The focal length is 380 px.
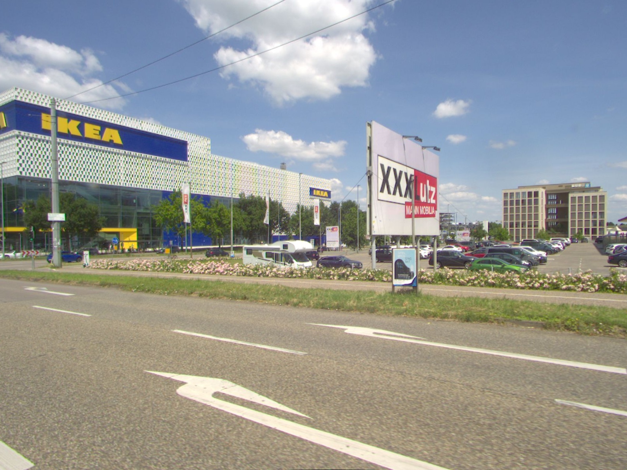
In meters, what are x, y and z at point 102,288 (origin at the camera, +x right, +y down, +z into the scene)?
(-7.72, 1.90, 14.45)

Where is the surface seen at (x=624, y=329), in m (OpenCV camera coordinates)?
(5.11, 1.48, 6.08)

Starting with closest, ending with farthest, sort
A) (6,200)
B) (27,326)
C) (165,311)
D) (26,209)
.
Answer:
(27,326) < (165,311) < (6,200) < (26,209)

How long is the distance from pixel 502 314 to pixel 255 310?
533 centimetres

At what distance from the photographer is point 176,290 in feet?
41.8

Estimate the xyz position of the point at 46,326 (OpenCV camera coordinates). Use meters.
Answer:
(-5.08, 1.67, 7.53)

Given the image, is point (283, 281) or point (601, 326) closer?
point (601, 326)

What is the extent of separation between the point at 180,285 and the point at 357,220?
66.8 metres

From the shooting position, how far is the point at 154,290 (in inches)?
520

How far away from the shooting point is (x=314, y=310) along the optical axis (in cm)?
895

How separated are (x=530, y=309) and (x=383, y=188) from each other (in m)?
8.76

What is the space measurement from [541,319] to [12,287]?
17482 mm

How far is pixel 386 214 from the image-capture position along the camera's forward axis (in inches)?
614

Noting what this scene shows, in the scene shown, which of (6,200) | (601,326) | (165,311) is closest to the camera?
(601,326)

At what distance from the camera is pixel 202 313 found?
8.71 metres

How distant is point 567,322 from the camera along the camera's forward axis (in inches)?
257

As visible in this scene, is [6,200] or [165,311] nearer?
[165,311]

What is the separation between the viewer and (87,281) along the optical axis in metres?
16.3

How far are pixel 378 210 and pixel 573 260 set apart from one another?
135ft

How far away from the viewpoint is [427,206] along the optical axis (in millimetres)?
19499

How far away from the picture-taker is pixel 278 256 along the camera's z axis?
33.5 metres

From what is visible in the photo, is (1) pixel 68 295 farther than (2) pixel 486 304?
Yes

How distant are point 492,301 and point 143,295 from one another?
999cm
